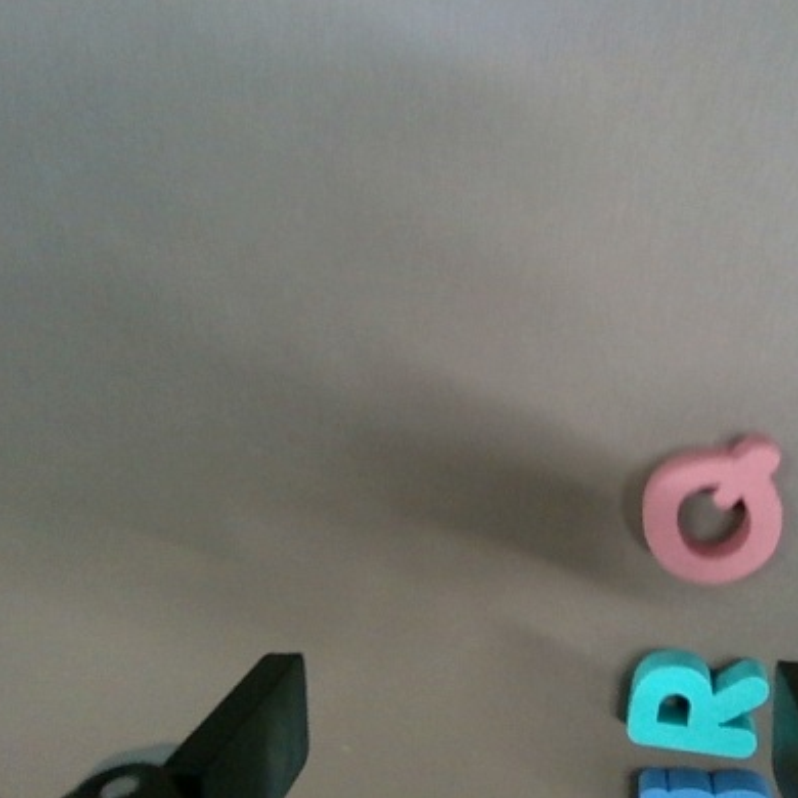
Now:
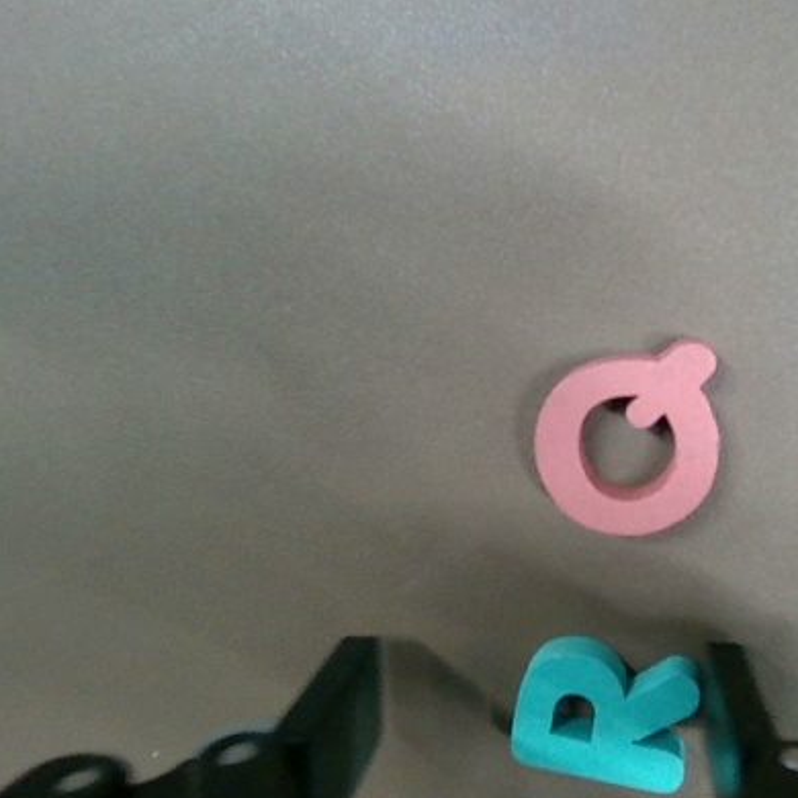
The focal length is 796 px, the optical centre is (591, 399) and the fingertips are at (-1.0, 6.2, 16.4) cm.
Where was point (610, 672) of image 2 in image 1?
[701, 677]
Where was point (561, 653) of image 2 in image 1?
[664, 665]
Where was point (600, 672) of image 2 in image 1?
[694, 678]
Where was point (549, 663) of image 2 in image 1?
[655, 674]
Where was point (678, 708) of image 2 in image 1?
[752, 700]
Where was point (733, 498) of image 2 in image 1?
[790, 546]
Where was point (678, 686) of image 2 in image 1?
[752, 684]
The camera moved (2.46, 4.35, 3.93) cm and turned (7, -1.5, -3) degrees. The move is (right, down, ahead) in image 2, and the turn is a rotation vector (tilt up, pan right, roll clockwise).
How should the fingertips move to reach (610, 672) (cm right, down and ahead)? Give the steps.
In image 1: (701, 677)
Lens distortion: small
With the camera's turn undone = (701, 677) rotated by (-7, 1.5, 3) degrees = (711, 799)
Parallax in y = 799 - 672 = 127 px
Pixels from centre = 799 - 399 = 400 px
Depth = (focal length * move down - pixels from centre * move ahead) / parallax = (796 * 4.35 - 400 * 3.93) / 127 = (3462.6 - 1572) / 127 = 1890.6 / 127 = 14.9 cm
Right of the camera = (x - centre x) * depth / focal length = (610 - 591) * 14.9 / 796 = 0.4 cm
Down from the camera = (y - centre y) * depth / focal length = (672 - 399) * 14.9 / 796 = 5.1 cm
From the fingertips = (right, down, depth) - fingertips = (0.4, 5.1, 14.9) - (-1.0, 6.2, 16.4) = (1.4, -1.1, -1.5) cm
Between the fingers? maybe
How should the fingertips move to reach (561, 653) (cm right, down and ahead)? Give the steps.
In image 1: (664, 665)
Lens distortion: small
With the camera's turn undone = (664, 665) rotated by (-7, 1.5, 3) degrees = (672, 783)
Parallax in y = 783 - 653 = 130 px
Pixels from centre = 783 - 399 = 384 px
Depth = (focal length * move down - pixels from centre * move ahead) / parallax = (796 * 4.35 - 384 * 3.93) / 130 = (3462.6 - 1509.12) / 130 = 1953.48 / 130 = 15.0 cm
Right of the camera = (x - centre x) * depth / focal length = (561 - 591) * 15.0 / 796 = -0.6 cm
Down from the camera = (y - centre y) * depth / focal length = (653 - 399) * 15.0 / 796 = 4.8 cm
From the fingertips = (right, down, depth) - fingertips = (-0.6, 4.8, 15.0) - (-1.0, 6.2, 16.4) = (0.4, -1.4, -1.4) cm
Between the fingers? maybe
